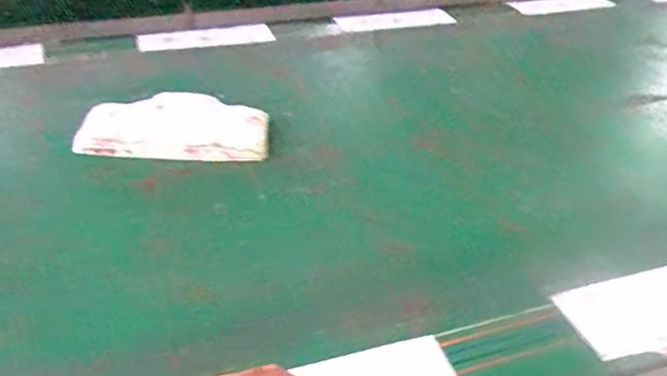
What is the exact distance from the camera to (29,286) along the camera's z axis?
3.452 feet

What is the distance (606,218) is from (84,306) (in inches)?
46.26

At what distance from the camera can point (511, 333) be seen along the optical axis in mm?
858

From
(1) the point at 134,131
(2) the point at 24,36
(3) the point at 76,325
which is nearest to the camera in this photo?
(3) the point at 76,325

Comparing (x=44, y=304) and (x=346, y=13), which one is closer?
(x=44, y=304)

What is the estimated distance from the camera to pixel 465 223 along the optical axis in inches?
53.61

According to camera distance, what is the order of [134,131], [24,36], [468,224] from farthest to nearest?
[24,36] > [468,224] > [134,131]

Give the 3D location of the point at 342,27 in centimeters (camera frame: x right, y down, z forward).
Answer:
(2.6, -44.4, 175.4)

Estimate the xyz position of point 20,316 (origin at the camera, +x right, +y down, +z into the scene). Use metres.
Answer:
(-0.500, 0.205, 1.014)

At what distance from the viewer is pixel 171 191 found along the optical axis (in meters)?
1.18

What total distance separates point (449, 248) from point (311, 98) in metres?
0.47

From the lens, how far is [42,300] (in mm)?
1037

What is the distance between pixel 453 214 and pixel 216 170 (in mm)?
520

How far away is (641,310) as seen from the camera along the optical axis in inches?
35.68

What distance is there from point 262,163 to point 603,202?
88.5cm

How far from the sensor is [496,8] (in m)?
2.02

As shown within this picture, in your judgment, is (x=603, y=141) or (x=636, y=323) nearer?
(x=636, y=323)

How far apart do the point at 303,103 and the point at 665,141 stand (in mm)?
864

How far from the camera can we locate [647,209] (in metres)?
1.54

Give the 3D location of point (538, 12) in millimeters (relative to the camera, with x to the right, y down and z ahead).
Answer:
(662, -567, 2050)

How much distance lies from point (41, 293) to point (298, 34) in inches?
38.44

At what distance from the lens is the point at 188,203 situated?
1.15 metres

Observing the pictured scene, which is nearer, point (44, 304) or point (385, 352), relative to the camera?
point (385, 352)
